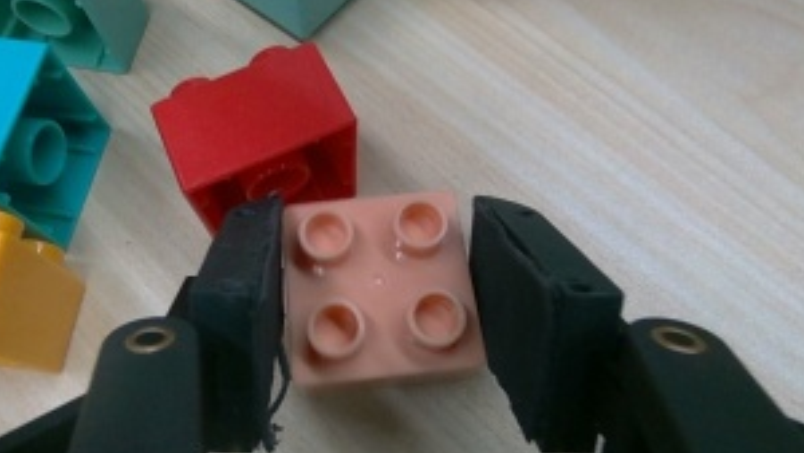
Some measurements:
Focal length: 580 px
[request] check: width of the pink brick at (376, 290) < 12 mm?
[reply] No
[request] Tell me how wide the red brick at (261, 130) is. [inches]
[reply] About 1.2 in across.
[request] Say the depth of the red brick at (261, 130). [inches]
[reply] Depth: 3.9 in.
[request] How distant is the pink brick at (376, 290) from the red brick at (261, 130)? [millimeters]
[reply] Roughly 33 mm in a straight line.
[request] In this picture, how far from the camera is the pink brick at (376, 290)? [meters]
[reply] About 0.089 m.
